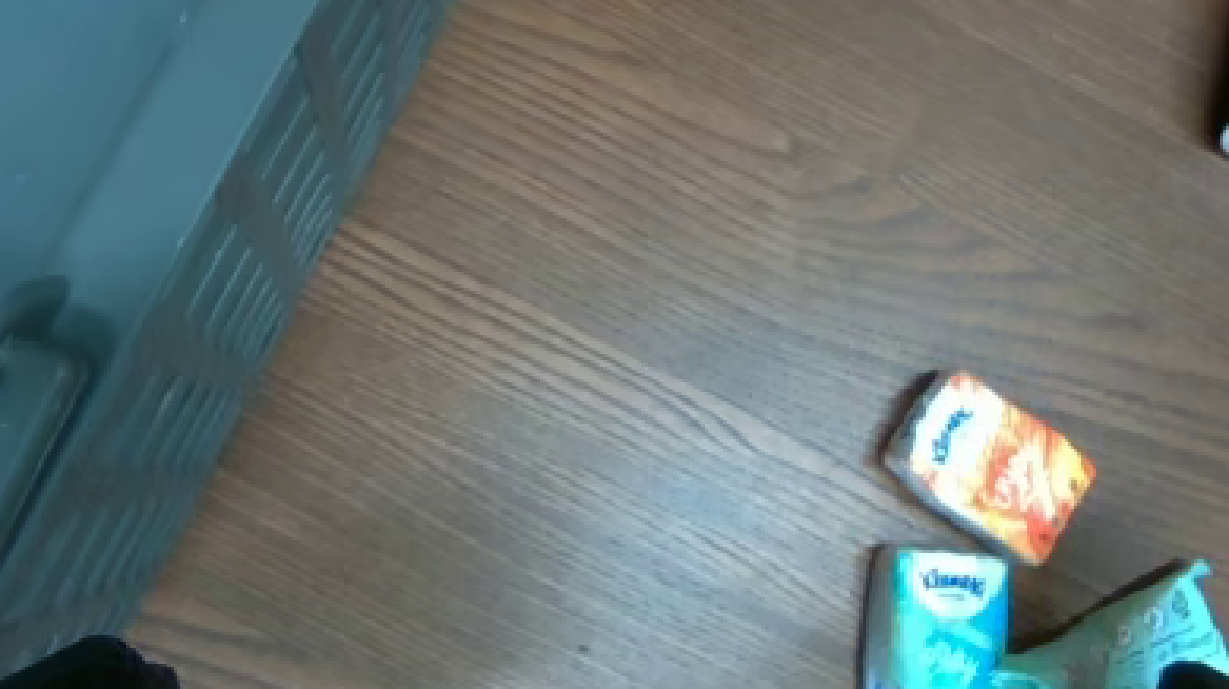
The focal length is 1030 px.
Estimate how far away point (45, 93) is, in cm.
38.9
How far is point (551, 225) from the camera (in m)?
0.438
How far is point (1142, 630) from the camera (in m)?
0.384
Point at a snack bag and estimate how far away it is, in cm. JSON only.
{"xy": [996, 469], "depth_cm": 42.1}
